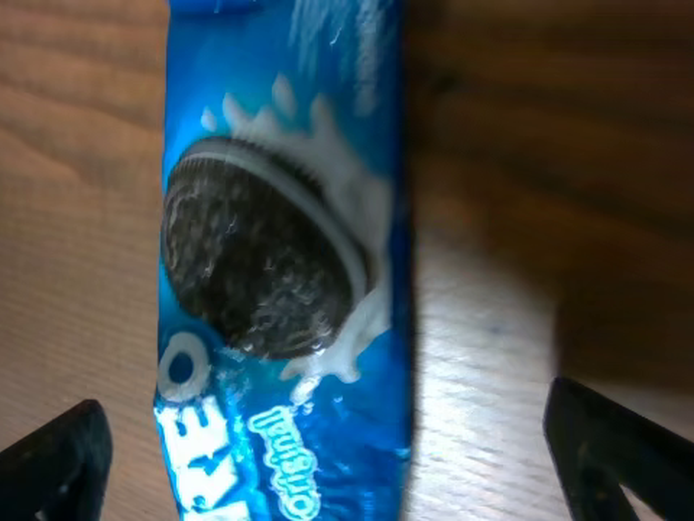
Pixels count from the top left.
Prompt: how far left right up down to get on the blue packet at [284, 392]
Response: Left 6mm, up 5mm

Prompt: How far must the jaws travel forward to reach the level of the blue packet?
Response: 6mm

